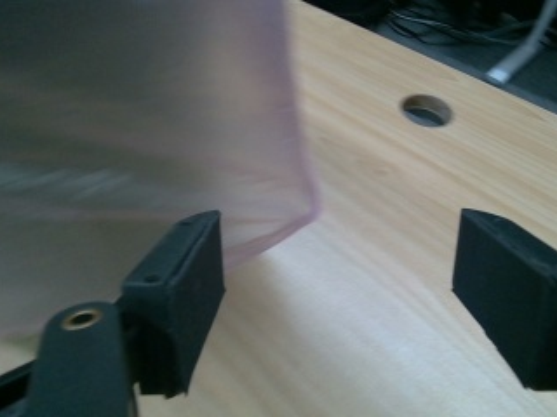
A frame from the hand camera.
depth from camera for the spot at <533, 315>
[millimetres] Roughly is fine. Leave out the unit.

67

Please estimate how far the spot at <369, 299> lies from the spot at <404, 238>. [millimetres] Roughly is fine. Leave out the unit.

55

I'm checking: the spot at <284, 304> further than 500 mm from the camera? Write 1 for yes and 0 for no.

0

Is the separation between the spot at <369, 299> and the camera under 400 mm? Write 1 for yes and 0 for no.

1

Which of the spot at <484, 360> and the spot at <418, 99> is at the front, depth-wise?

spot at <484, 360>

